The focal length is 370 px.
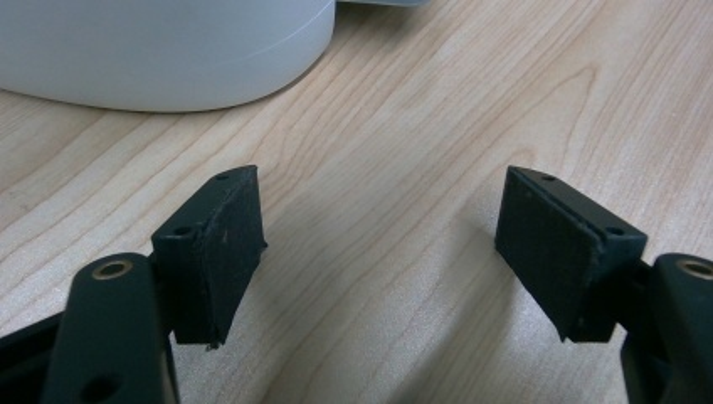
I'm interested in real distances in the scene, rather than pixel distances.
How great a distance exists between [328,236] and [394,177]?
28mm

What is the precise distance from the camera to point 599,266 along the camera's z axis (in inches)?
2.36

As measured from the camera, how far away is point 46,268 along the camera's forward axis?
99 mm

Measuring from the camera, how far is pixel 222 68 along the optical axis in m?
0.106

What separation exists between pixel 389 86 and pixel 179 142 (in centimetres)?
7.3

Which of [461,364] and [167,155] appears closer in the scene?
[461,364]

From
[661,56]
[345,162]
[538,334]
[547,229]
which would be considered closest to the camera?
[547,229]

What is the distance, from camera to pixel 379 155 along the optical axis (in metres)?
0.117

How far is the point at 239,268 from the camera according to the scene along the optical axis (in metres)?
0.080

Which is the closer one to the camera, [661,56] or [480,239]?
[480,239]

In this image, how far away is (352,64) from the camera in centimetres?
13.3

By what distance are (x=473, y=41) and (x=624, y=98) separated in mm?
57

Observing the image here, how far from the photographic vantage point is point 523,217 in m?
0.079

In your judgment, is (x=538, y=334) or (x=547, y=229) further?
(x=538, y=334)

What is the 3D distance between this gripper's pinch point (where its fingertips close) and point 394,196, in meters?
0.004

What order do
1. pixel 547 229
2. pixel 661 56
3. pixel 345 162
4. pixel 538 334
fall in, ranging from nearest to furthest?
1. pixel 547 229
2. pixel 538 334
3. pixel 345 162
4. pixel 661 56

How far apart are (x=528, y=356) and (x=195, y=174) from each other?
10.7 centimetres

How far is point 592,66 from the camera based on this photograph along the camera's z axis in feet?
0.444

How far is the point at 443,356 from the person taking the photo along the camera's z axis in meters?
0.091

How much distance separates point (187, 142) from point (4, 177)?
5.5 cm

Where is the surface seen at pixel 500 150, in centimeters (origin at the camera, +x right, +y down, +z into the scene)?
(4.7, -1.7, 11.8)

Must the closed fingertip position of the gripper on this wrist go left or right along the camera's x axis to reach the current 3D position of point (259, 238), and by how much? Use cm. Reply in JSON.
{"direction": "left", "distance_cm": 3.6}

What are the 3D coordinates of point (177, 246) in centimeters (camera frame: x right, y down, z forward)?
(-3.1, 0.8, 6.3)

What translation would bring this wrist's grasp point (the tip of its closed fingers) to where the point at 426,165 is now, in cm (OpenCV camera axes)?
(1.2, -1.3, 0.4)

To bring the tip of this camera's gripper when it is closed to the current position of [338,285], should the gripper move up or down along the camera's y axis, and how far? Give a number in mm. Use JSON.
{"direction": "down", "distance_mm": 20}

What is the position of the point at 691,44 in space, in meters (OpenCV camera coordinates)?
(0.130, -0.061, 0.141)

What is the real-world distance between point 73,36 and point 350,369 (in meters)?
0.112
